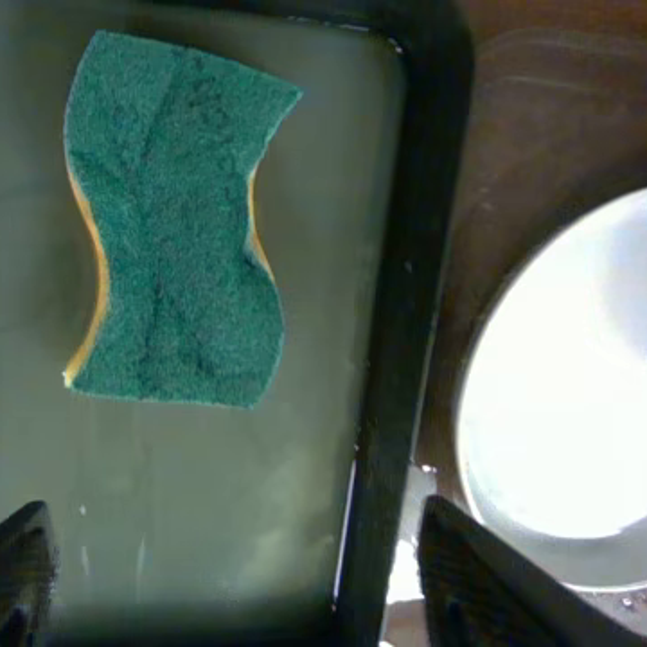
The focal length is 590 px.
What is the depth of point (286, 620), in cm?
26.5
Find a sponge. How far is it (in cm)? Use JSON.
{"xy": [177, 114], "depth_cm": 18.3}
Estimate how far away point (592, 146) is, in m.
0.244
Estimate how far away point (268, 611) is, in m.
0.263
